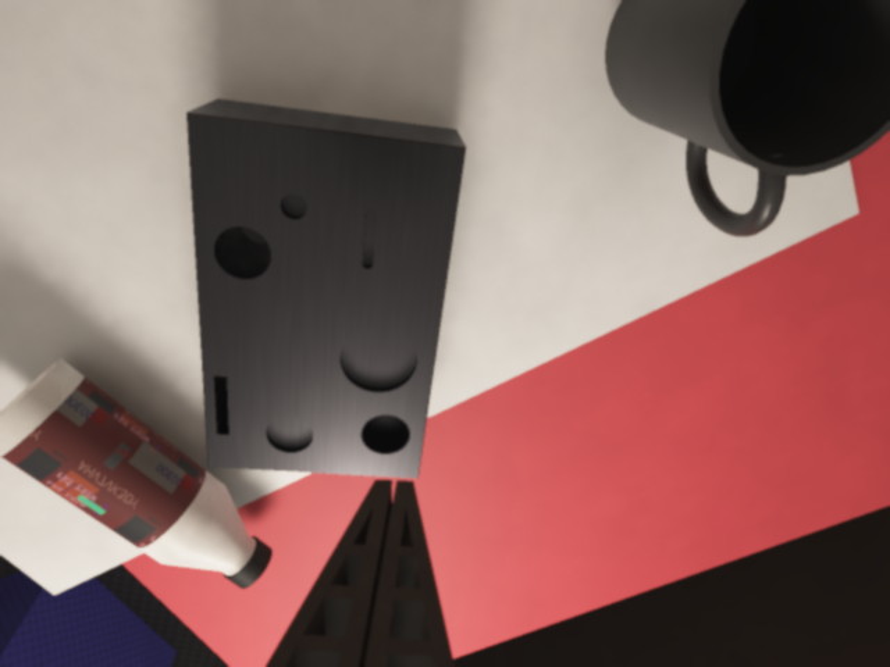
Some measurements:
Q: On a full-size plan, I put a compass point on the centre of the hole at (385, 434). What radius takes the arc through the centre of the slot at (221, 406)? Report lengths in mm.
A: 86 millimetres.
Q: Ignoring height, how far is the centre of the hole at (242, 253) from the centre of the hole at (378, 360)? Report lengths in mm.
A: 83 millimetres.
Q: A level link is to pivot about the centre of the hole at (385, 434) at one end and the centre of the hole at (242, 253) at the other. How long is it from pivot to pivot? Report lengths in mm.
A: 121 millimetres.
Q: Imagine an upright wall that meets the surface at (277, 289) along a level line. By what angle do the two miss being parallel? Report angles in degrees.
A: 90 degrees.
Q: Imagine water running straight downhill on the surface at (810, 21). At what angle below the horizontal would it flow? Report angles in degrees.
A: 90 degrees.
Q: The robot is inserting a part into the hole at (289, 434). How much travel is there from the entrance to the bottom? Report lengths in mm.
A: 4 millimetres.
